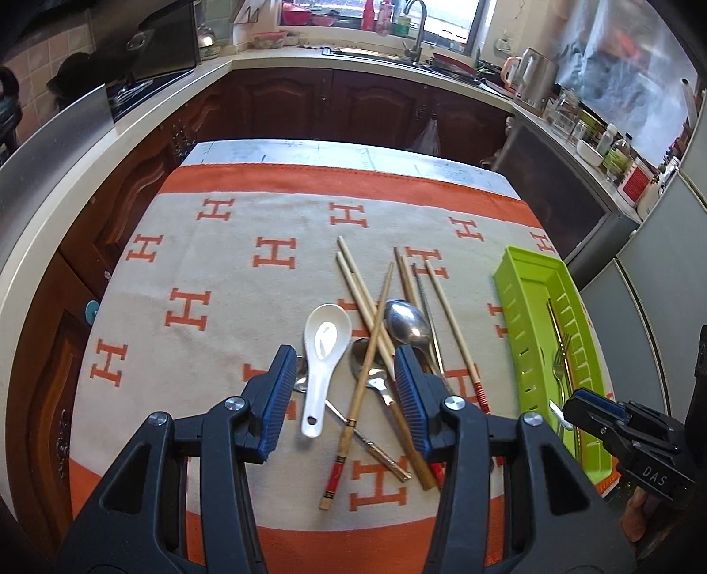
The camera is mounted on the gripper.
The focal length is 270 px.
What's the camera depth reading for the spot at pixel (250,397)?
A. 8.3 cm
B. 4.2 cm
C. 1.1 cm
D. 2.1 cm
A
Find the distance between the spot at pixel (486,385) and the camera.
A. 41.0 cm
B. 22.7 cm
B
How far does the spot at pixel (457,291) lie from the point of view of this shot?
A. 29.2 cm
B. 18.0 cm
A
